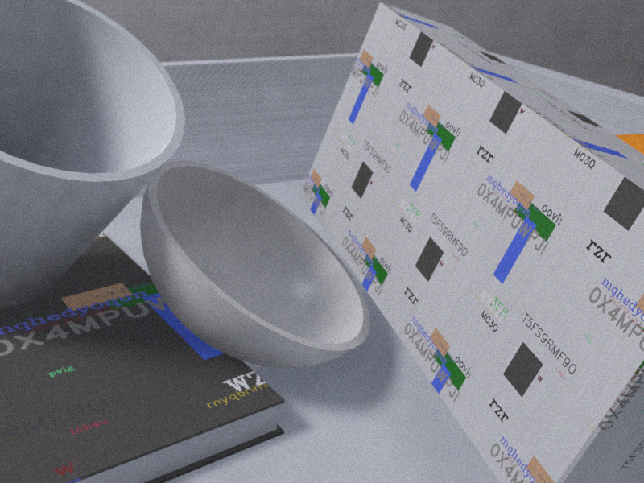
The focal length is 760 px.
Find the depth of the surface at x=477, y=269. Use centimeters.
21.9
What distance is the bowl near x=247, y=270 from the camera at in centimeters?
29.7
Any idea how far the bowl near x=247, y=270 is from the surface at x=229, y=48 in centimeters?
50.4
ok so the surface at x=229, y=48 and the surface at x=3, y=308, which one is further away from the camera in this shot
surface at x=229, y=48
The surface at x=193, y=273 is how far from the camera in centimeters?
22.1
